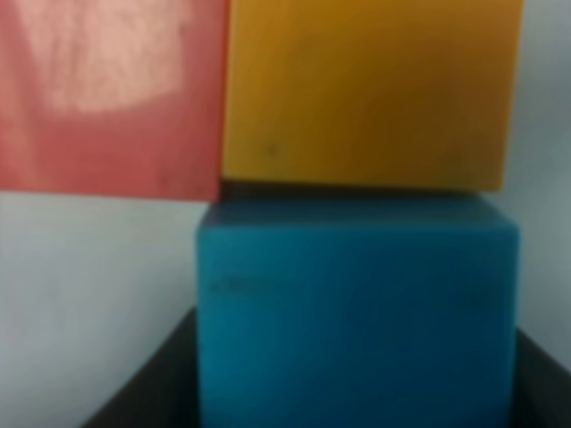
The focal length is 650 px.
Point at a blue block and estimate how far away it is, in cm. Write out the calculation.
Position in the image: (355, 313)
Opposite edges: (198, 312), (514, 312)
Size in the image = 514 − 198 = 316 px
True size ≈ 4.2 cm
Depth = focal length × true size ÷ size in the image = 650 × 4.2 ÷ 316 = 8.6 cm
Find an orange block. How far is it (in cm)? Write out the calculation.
Position in the image: (377, 15)
Opposite edges: (231, 37), (516, 50)
Size in the image = √((516 − 231)² + (50 − 37)²) = 285 px
True size ≈ 3.9 cm
Depth = focal length × true size ÷ size in the image = 650 × 3.9 ÷ 285 = 8.9 cm
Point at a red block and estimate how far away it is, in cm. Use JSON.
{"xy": [95, 5], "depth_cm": 8.6}
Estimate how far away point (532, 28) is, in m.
0.133
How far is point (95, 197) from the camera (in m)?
0.128
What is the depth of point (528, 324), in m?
0.141
